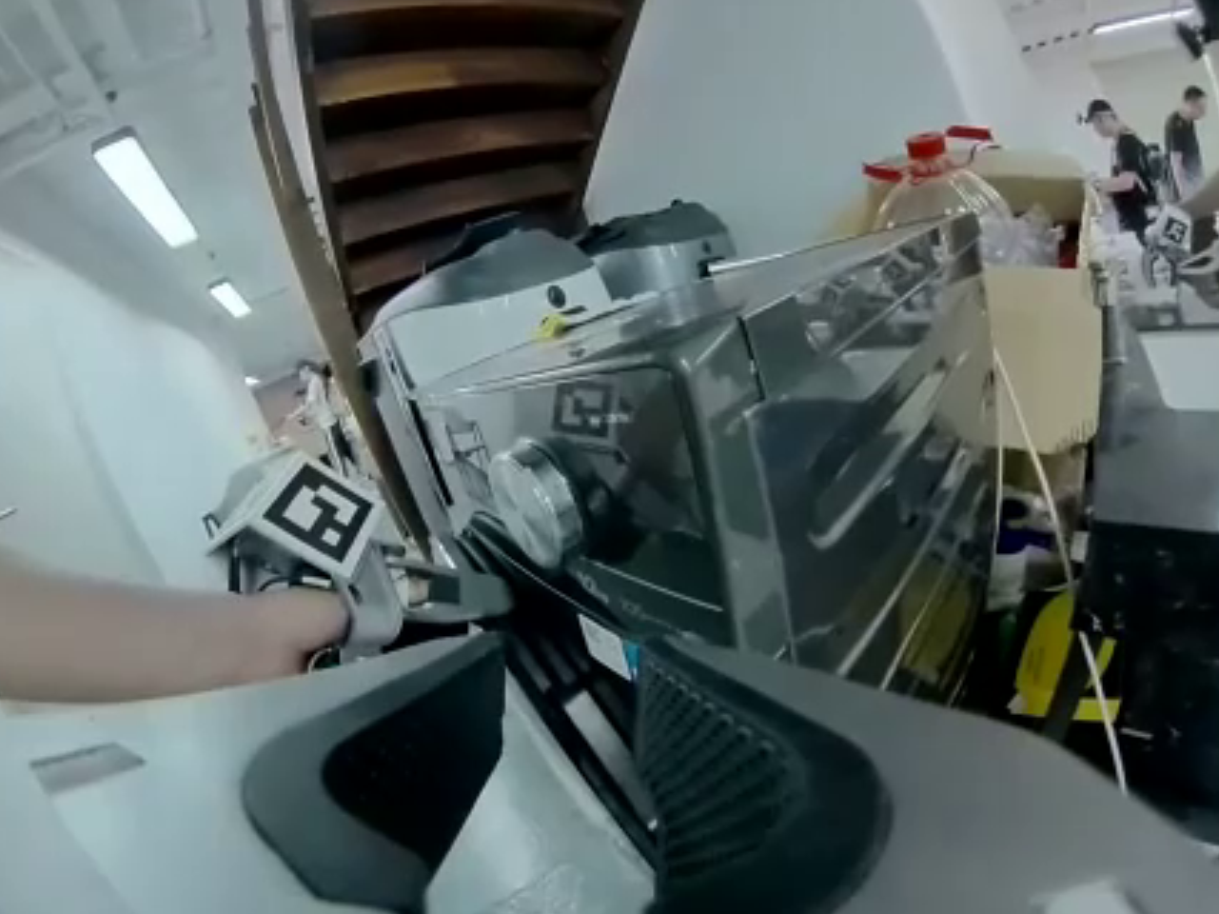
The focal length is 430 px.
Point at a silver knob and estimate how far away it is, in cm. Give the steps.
Location: (535, 498)
Opposite edges: (502, 455), (571, 553)
Size in the image = √((571 - 502)² + (553 - 455)²) = 120 px
Actual size ≈ 5.6 cm
Distance from the camera = focal length · actual size / size in the image = 430 · 5.6 / 120 = 20.1 cm
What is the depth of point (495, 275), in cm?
83.8
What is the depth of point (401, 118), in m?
1.240
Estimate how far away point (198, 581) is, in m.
1.774
